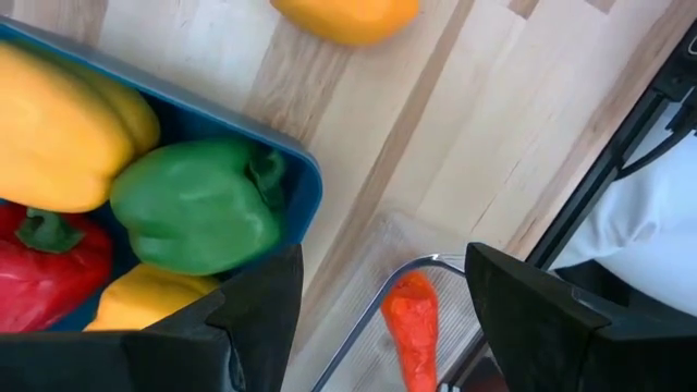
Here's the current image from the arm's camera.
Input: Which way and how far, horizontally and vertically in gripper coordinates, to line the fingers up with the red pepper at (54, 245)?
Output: 17.6 centimeters to the left, then 3.5 centimeters down
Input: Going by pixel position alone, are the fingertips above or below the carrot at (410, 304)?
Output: above
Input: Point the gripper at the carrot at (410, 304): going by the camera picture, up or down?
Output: down
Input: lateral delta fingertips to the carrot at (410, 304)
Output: 3.0 centimeters to the right
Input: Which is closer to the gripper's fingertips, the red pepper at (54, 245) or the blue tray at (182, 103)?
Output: the blue tray
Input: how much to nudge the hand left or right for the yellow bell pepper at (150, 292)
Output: 12.7 centimeters to the left
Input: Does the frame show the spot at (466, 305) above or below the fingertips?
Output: below
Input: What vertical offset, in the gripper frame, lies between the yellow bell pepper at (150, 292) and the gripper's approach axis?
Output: 6.4 centimeters down
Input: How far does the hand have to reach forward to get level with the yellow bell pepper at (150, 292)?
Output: about 7.5 centimeters
